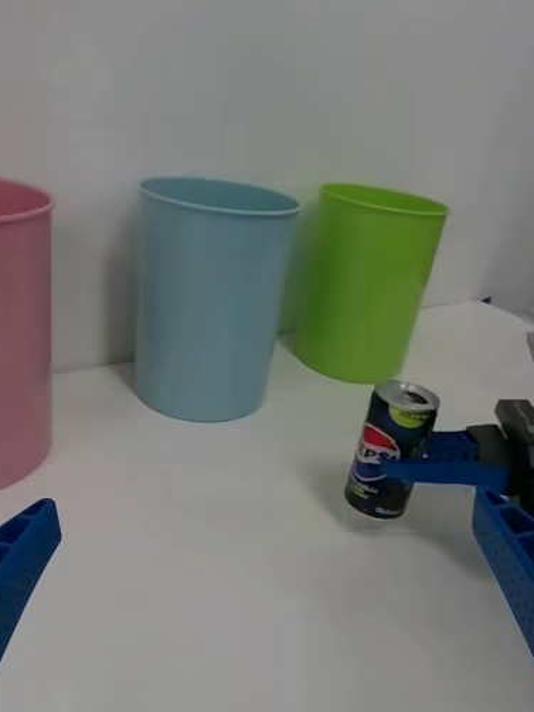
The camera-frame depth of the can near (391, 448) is 39 centimeters.
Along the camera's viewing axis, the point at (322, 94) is 64 centimeters out.
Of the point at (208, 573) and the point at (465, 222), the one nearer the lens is the point at (208, 573).
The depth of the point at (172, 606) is 35 centimeters.
